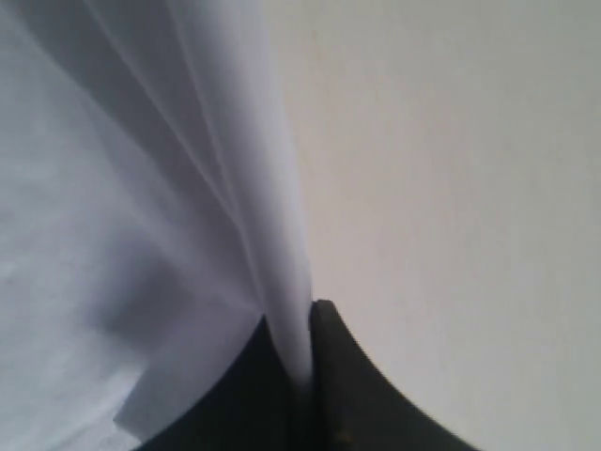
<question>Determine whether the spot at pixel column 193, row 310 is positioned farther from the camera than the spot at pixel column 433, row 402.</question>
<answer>no</answer>
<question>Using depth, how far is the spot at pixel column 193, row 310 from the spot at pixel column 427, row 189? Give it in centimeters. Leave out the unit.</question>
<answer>10.0</answer>
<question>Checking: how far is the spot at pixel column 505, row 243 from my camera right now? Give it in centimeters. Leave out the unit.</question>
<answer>19.9</answer>
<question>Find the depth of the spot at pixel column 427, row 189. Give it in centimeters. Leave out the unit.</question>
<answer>18.3</answer>
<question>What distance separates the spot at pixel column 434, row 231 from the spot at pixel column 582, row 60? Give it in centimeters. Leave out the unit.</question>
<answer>9.6</answer>
